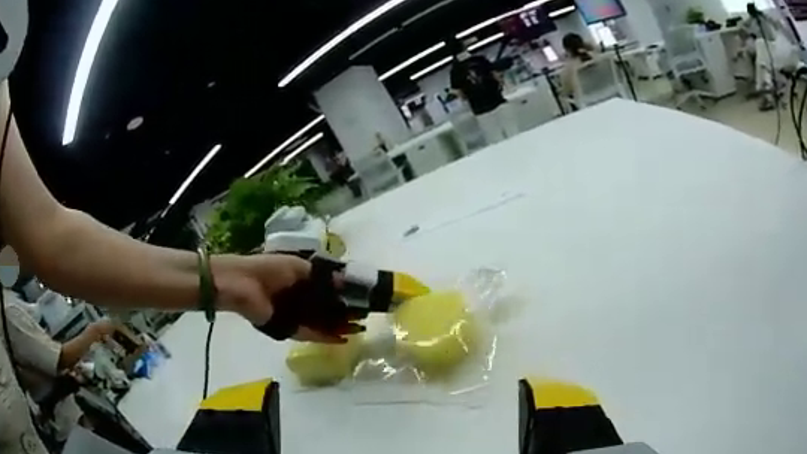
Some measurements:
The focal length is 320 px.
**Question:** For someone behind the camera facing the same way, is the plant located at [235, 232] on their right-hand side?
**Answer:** no

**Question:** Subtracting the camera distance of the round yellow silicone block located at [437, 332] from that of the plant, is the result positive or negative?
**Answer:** positive

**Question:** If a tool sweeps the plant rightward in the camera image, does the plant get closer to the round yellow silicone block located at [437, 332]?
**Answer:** yes

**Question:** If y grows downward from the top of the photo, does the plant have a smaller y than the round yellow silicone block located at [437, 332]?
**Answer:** yes

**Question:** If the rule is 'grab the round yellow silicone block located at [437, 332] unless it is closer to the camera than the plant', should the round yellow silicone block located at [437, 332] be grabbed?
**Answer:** no

